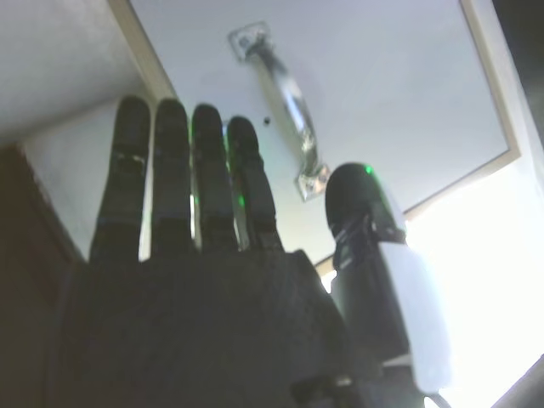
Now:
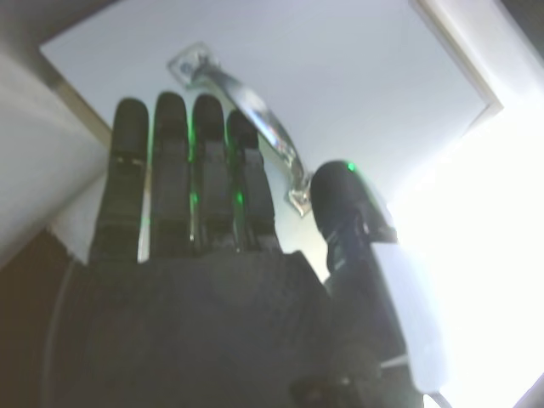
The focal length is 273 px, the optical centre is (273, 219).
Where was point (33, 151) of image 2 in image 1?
[40, 47]
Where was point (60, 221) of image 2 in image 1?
[36, 144]
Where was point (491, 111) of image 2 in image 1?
[511, 155]
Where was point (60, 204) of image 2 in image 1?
[43, 124]
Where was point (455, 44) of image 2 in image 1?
[495, 84]
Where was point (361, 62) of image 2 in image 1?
[413, 70]
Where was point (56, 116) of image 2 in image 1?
[82, 16]
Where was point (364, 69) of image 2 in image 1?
[413, 77]
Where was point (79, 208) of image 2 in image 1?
[63, 135]
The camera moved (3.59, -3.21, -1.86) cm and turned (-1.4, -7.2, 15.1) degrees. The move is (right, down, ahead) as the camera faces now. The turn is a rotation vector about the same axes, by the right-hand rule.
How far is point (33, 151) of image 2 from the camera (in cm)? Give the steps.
Match in image 1: (40, 47)
Lens distortion: too large to triangulate
Estimated depth ≈ 25.6 cm
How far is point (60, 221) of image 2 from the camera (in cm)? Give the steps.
Match in image 1: (36, 144)
Lens distortion: too large to triangulate
Estimated depth ≈ 38.7 cm
